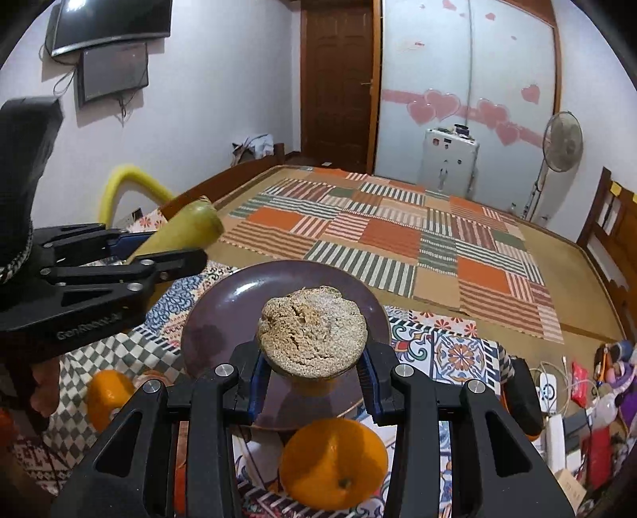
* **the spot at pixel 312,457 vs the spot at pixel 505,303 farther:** The spot at pixel 505,303.
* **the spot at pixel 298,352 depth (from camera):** 8.6 centimeters.
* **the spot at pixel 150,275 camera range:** 10.9 centimeters.
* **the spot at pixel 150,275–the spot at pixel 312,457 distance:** 13.0 centimeters.
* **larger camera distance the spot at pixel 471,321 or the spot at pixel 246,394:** The spot at pixel 471,321.
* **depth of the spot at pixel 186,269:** 13.7 centimeters.
